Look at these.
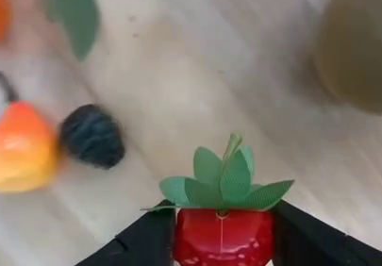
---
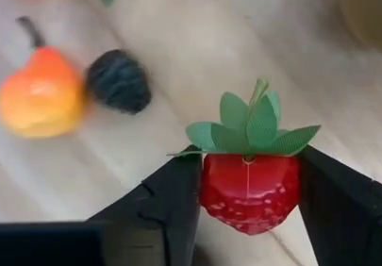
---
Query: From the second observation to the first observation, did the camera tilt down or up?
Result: up
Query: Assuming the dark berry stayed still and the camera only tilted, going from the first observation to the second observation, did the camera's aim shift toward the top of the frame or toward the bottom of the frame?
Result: toward the bottom of the frame
